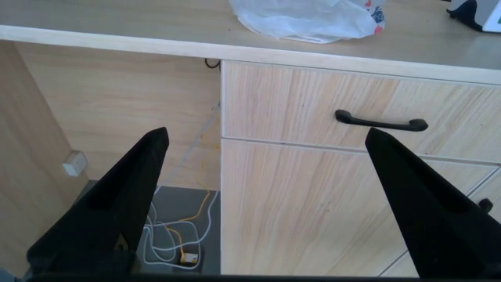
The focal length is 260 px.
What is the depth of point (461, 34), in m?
0.397
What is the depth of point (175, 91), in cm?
91.9
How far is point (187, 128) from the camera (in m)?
1.030
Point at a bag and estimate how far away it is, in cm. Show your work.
Location: (310, 20)
Edge pixels: (241, 21), (383, 21)
Size in the image = 383 − 241 = 142 px
Actual size ≈ 18.4 cm
Distance = focal length × actual size / size in the image = 260 × 18.4 / 142 = 33.7 cm
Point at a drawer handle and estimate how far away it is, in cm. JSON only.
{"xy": [418, 125], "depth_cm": 35.9}
